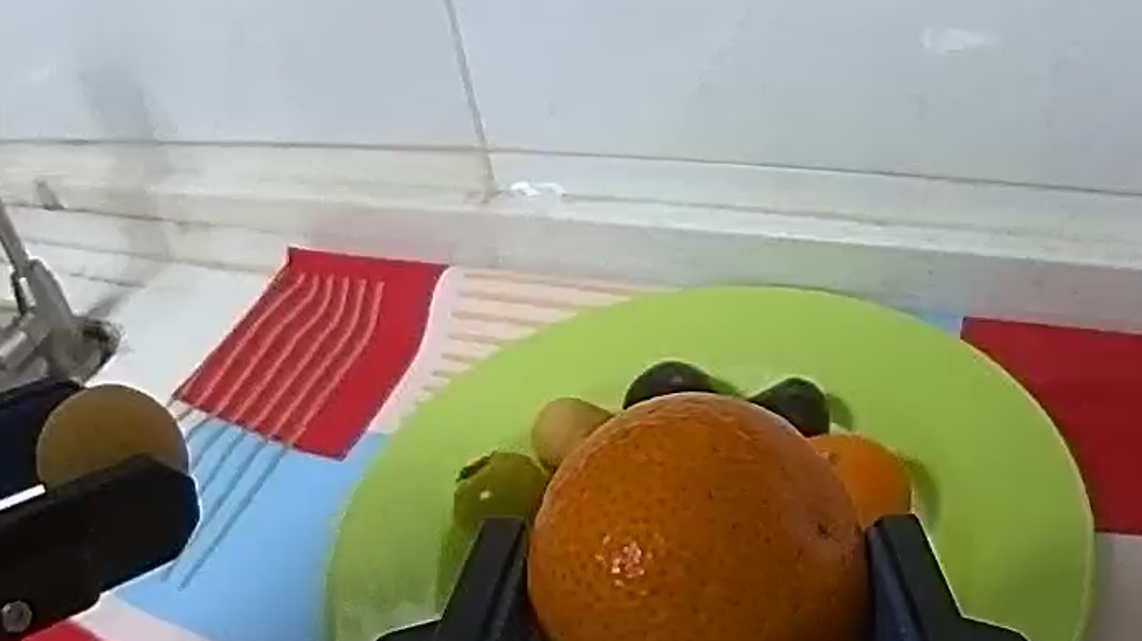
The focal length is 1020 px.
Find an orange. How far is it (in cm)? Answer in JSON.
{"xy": [696, 560], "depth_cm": 10.0}
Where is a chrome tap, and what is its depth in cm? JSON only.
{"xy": [43, 329], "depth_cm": 41.6}
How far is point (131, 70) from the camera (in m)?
0.441
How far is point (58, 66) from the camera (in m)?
0.459
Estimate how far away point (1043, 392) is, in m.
0.322
